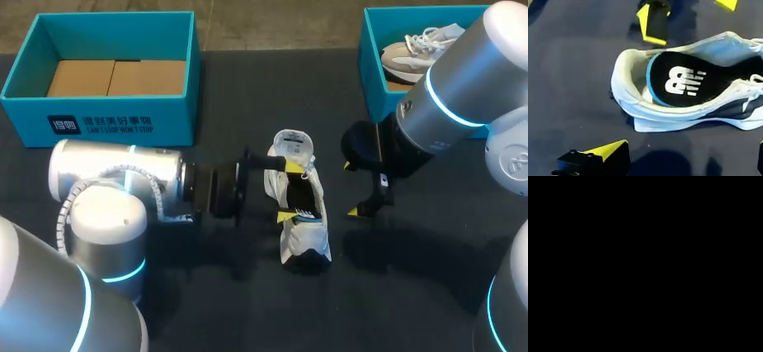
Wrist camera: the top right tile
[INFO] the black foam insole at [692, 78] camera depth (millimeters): 182
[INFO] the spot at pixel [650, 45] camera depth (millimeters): 292
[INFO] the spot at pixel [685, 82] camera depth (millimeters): 180
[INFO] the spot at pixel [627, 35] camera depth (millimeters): 304
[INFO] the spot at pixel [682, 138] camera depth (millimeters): 239
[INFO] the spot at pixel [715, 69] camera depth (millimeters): 186
